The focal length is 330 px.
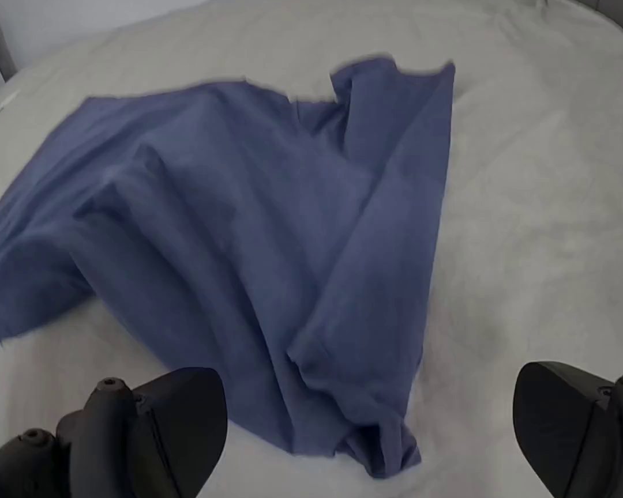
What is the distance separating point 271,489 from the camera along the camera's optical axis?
16.1 cm

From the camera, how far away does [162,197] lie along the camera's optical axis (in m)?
0.24

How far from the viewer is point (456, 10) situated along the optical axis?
470 mm

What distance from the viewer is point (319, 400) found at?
0.17 meters

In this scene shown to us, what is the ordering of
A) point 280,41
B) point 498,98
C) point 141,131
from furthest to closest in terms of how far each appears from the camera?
point 280,41
point 141,131
point 498,98

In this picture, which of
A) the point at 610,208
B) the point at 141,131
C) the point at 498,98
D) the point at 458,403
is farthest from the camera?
the point at 141,131

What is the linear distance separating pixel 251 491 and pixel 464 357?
15.4cm

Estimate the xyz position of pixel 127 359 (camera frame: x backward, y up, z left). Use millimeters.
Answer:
(-215, -82, 138)

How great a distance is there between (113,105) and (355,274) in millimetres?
447

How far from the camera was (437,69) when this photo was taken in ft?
1.14

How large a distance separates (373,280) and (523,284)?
0.362 ft

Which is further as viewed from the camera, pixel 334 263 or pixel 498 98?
pixel 498 98

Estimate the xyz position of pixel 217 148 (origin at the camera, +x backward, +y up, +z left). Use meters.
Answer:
(-0.269, 0.083, 0.083)

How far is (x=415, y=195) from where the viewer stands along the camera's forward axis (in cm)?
23.3

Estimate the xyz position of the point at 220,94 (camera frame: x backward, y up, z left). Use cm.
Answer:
(-31.5, 15.8, 10.2)

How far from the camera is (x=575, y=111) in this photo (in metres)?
0.27

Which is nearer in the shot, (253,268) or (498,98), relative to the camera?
(253,268)

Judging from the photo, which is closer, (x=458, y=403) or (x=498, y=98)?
(x=458, y=403)

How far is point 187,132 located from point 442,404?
0.30m

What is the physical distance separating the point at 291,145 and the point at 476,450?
27.0 cm

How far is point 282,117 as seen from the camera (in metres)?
0.30

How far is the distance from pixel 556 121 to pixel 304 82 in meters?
0.30

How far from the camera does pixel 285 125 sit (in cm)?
29.8
